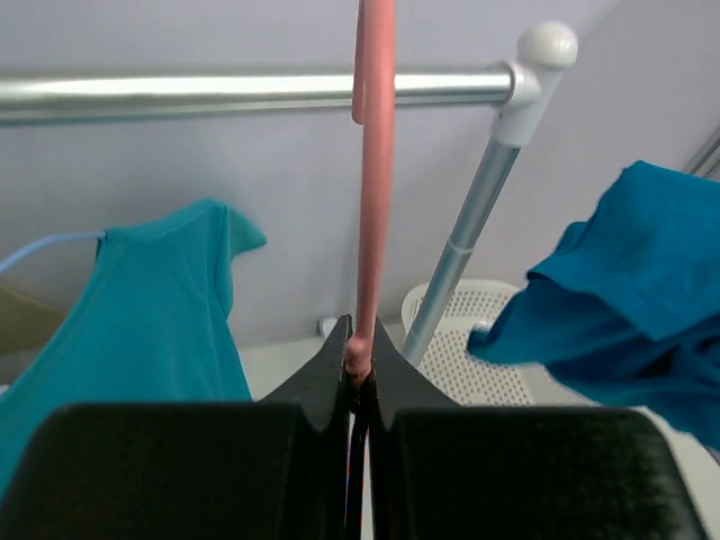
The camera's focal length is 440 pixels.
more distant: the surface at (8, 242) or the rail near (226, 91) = The surface at (8, 242)
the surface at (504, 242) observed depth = 71.7 cm
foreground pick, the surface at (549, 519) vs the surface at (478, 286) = The surface at (549, 519)
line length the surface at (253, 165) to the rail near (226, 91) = 28.4 cm
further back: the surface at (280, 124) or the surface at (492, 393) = The surface at (492, 393)
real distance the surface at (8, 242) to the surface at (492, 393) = 64.8 cm
